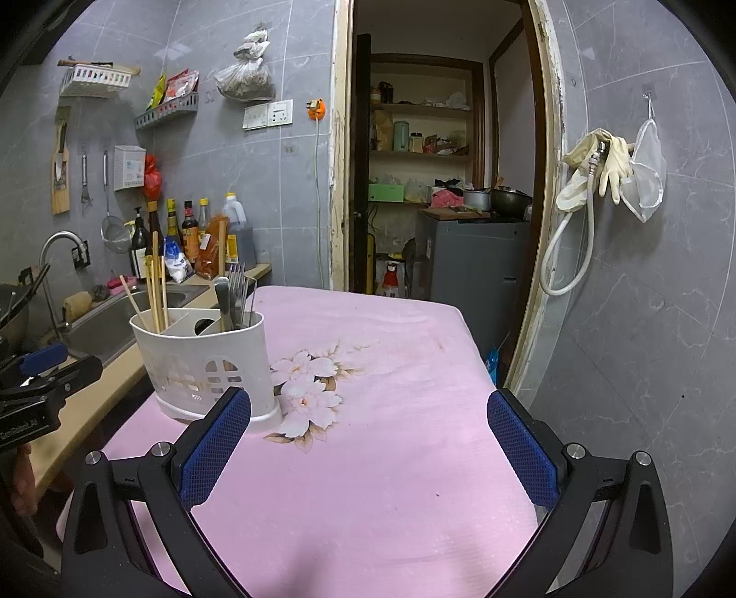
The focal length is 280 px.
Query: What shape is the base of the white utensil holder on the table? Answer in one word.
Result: Oval
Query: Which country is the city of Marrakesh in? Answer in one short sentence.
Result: Marrakesh is in Morocco.
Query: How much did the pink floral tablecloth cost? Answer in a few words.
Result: Can't tell from the photo.
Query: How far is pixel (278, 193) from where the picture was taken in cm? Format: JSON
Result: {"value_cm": 81.3}
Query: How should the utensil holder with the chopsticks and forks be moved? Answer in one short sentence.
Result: Grip it firmly by its sides and keep it upright so the utensils don't fall out.
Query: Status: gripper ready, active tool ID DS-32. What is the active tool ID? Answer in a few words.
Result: It is DS-32.
